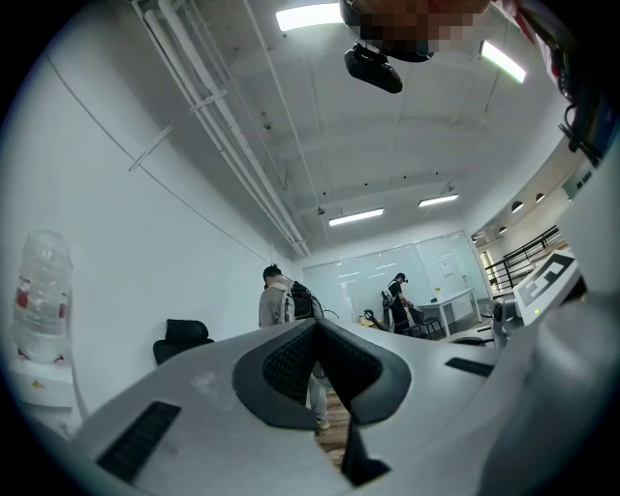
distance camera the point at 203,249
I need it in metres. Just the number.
1.2
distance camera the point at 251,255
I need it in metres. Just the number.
2.1
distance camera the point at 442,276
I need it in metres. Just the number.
3.1
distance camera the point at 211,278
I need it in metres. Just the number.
1.3
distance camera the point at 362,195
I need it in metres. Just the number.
3.4
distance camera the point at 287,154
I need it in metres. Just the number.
2.4
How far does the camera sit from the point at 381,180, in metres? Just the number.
3.3
